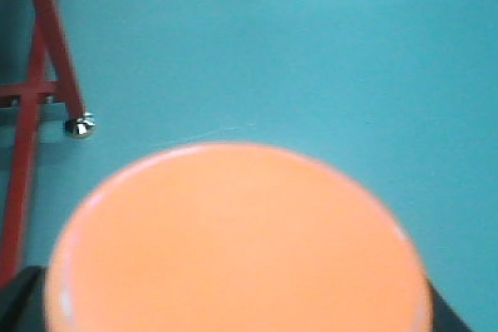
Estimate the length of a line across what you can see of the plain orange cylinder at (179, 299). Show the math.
Real size ~ 5.3 cm
Opposite edges: (44, 299), (430, 299)
Size in pixels = 430 - 44 = 386 px
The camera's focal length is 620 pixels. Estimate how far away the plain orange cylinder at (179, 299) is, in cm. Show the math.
Distance from the camera = focal length * real size / size in pixels = 620 * 5.3 / 386 = 8.5 cm
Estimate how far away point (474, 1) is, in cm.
173.4
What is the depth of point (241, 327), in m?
0.080
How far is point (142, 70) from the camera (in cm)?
168.5
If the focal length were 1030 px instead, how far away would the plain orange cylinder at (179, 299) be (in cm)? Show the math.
Distance from the camera = focal length * real size / size in pixels = 1030 * 5.3 / 386 = 14.1 cm
